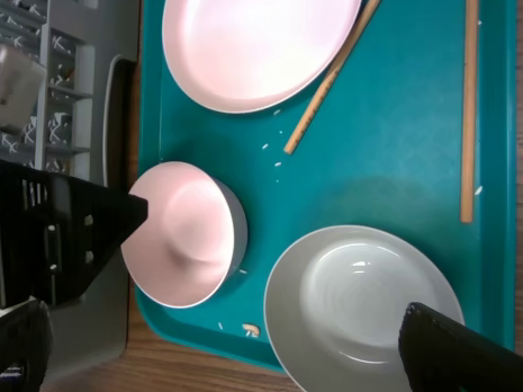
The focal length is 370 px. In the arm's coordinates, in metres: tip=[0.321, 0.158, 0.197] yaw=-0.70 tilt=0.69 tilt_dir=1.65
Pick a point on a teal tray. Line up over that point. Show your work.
Teal tray: pixel (368, 174)
Where the gripper would land: (359, 247)
Offset right in the image ≈ 0.006 m
Offset up in the image ≈ 0.053 m
Image right, in the arm's axes = (cos(yaw), sin(yaw)) = (cos(-0.70), sin(-0.70)) = (0.765, -0.644)
Image up, in the arm's axes = (-sin(yaw), cos(yaw)) = (0.644, 0.765)
Move = offset right × image right + offset up × image up = 0.006 × (0.765, -0.644) + 0.053 × (0.644, 0.765) = (0.039, 0.037) m
New position = tip + move = (0.321, 0.158) + (0.039, 0.037) = (0.360, 0.195) m
Distance to move = √(0.039² + 0.037²) = 0.054 m
Lined up already (within 0.02 m)? 0.054 ≥ 0.02, so no
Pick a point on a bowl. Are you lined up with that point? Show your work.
Bowl: pixel (183, 251)
Where the gripper would land: (359, 247)
Offset right in the image ≈ -0.161 m
Offset up in the image ≈ -0.015 m
Image right, in the arm's axes = (cos(yaw), sin(yaw)) = (cos(-0.70), sin(-0.70)) = (0.765, -0.644)
Image up, in the arm's axes = (-sin(yaw), cos(yaw)) = (0.644, 0.765)
Move = offset right × image right + offset up × image up = -0.161 × (0.765, -0.644) + (-0.015) × (0.644, 0.765) = (-0.133, 0.092) m
New position = tip + move = (0.321, 0.158) + (-0.133, 0.092) = (0.188, 0.250) m
Distance to move = √((-0.133)² + 0.092²) = 0.162 m
Lined up (within 0.02 m)? 0.162 ≥ 0.02, so no
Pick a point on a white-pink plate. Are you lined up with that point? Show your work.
White-pink plate: pixel (253, 37)
Where the gripper would land: (359, 247)
Offset right in the image ≈ -0.088 m
Offset up in the image ≈ 0.176 m
Image right, in the arm's axes = (cos(yaw), sin(yaw)) = (cos(-0.70), sin(-0.70)) = (0.765, -0.644)
Image up, in the arm's axes = (-sin(yaw), cos(yaw)) = (0.644, 0.765)
Move = offset right × image right + offset up × image up = -0.088 × (0.765, -0.644) + 0.176 × (0.644, 0.765) = (0.046, 0.191) m
New position = tip + move = (0.321, 0.158) + (0.046, 0.191) = (0.367, 0.349) m
Distance to move = √(0.046² + 0.191²) = 0.196 m
Lined up (within 0.02 m)? 0.196 ≥ 0.02, so no
